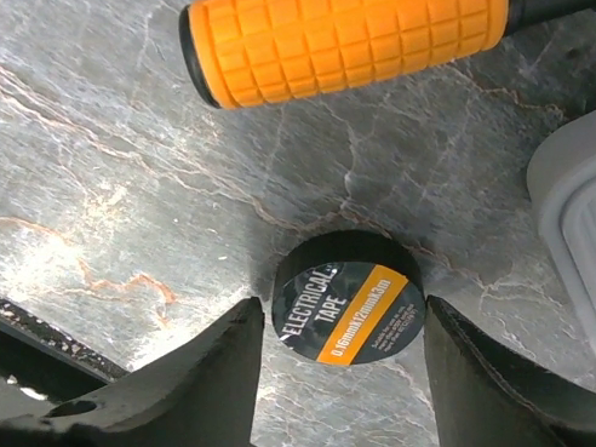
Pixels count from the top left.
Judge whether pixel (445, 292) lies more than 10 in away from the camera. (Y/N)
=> N
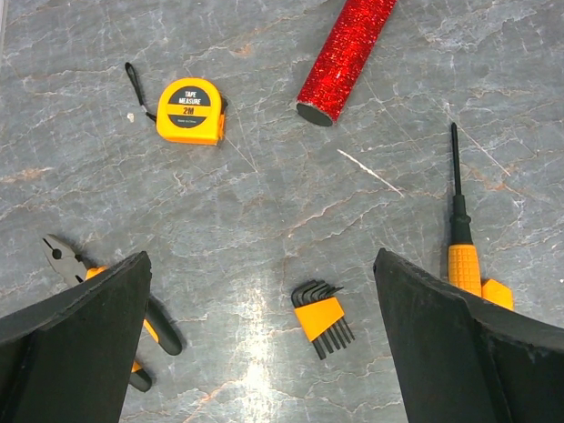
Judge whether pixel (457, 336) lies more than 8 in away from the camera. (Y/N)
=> N
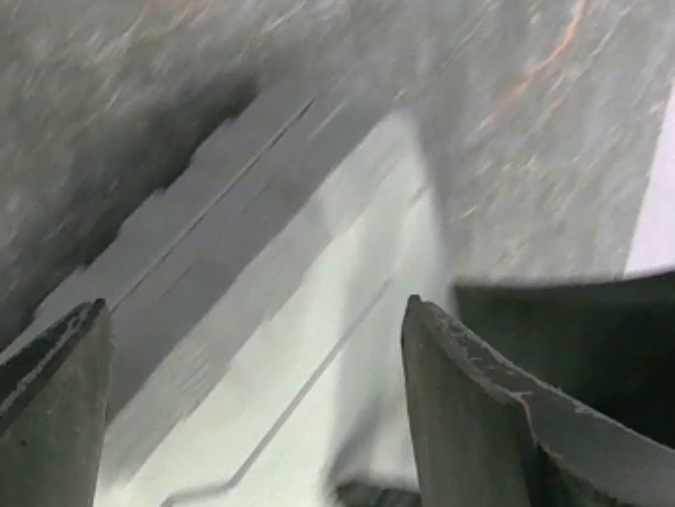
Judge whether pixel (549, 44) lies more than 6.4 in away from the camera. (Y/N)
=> Y
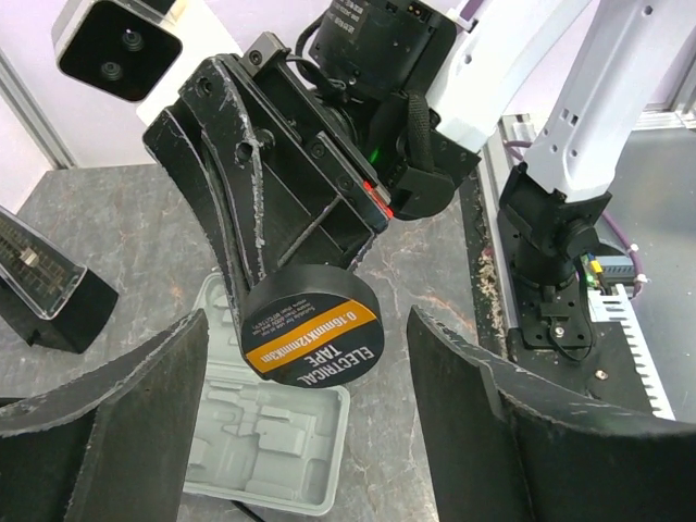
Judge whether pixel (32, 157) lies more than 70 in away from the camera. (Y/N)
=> N
